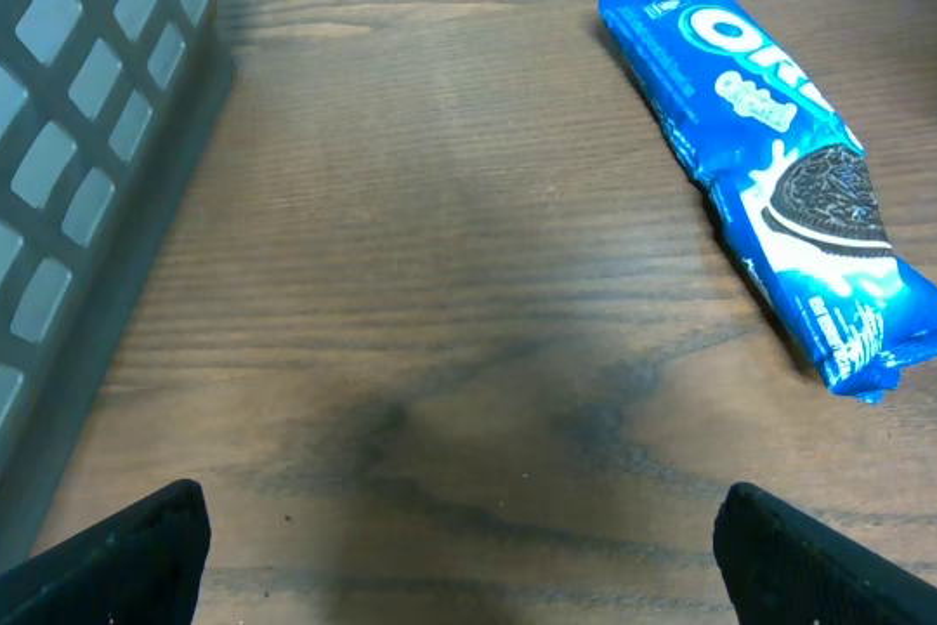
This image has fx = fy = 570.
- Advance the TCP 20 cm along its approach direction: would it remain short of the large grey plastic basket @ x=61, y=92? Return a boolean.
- False
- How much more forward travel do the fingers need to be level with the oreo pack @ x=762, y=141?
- It's 13.3 cm.
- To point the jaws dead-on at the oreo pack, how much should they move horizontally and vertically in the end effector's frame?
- Move the gripper 10.8 cm right and 4.0 cm up.
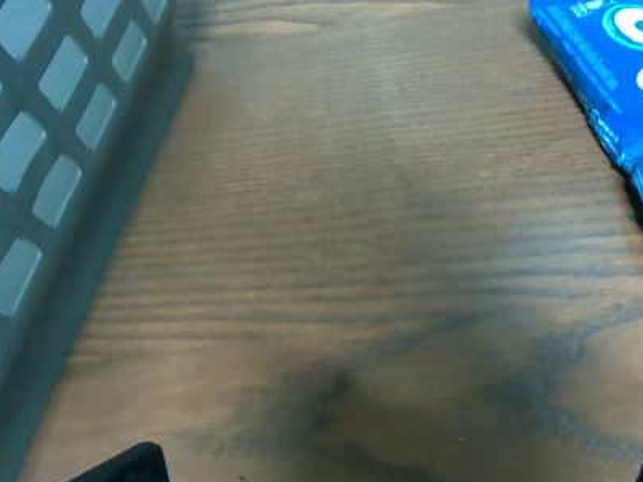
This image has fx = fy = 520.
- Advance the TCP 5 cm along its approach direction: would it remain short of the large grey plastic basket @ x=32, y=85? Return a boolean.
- True
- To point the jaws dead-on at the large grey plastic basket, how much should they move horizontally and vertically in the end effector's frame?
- Move the gripper 12.0 cm left and 5.8 cm up.
